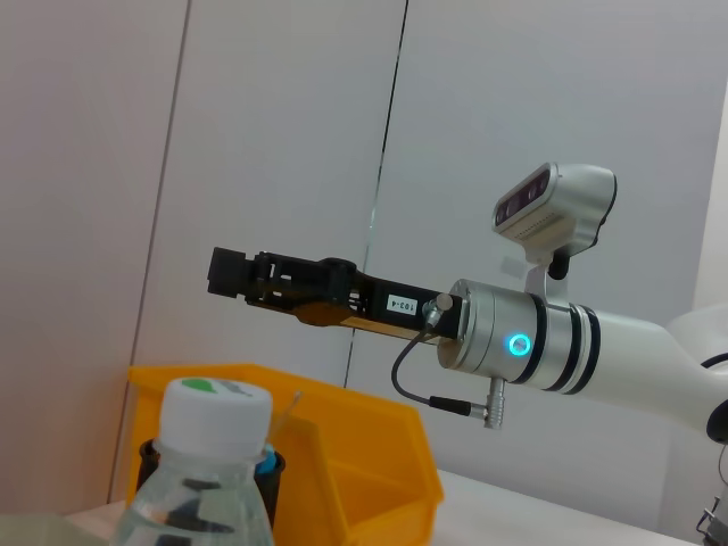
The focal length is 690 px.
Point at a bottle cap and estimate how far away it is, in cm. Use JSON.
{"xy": [215, 411], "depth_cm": 19.6}
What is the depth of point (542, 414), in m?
0.836
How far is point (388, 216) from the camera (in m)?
0.923
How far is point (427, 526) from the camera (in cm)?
52.1
